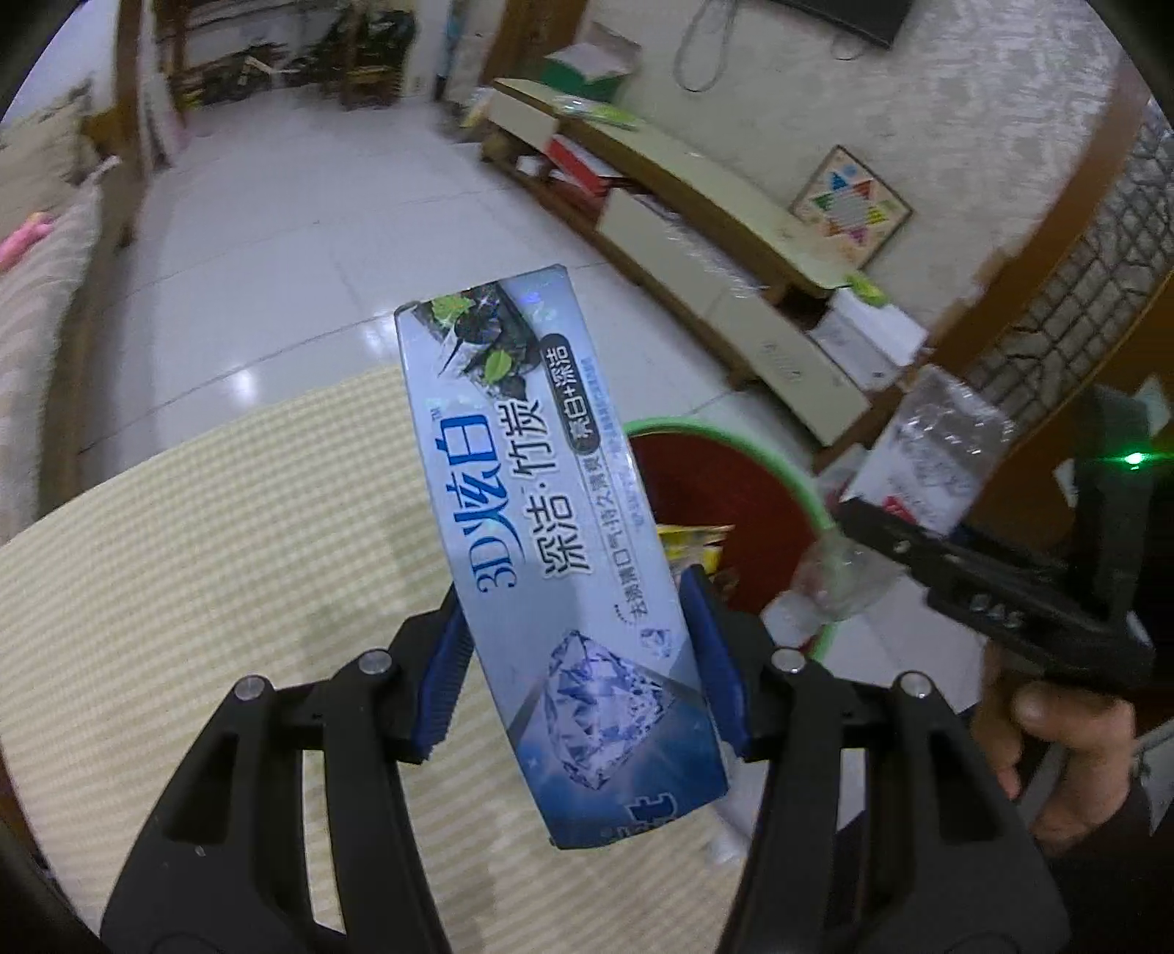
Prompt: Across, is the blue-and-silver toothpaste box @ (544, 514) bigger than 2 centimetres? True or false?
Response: true

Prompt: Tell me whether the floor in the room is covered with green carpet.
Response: No, the floor is covered with pale, shiny tiles.

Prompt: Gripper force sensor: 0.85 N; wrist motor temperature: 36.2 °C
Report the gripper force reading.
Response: The gripper force reading is 0.85 N.

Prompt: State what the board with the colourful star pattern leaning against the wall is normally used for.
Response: It is normally used for playing Chinese checkers.

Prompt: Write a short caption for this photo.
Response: Gripper holding a blue box indoors

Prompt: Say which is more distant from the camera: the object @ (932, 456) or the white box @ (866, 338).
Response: white box

